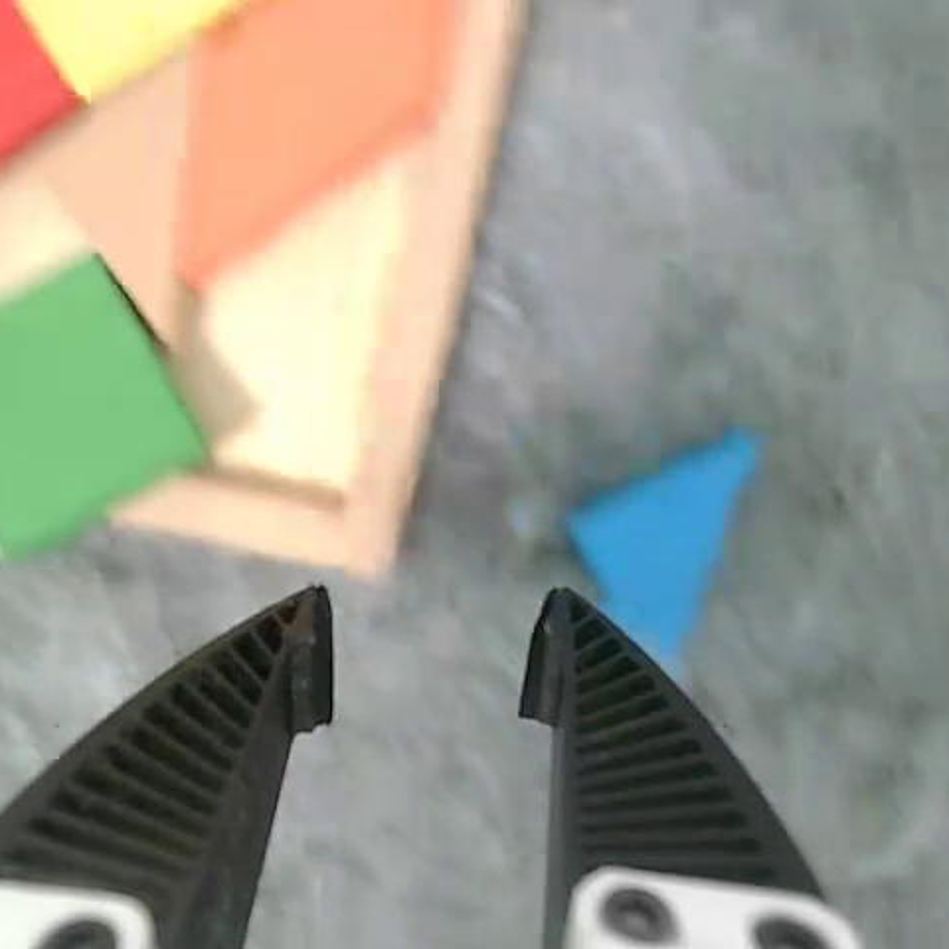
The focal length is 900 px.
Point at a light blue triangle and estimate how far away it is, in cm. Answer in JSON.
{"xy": [663, 532], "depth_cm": 15.7}
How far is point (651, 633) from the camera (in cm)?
16.0
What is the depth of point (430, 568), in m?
0.17
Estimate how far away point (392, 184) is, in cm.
14.9
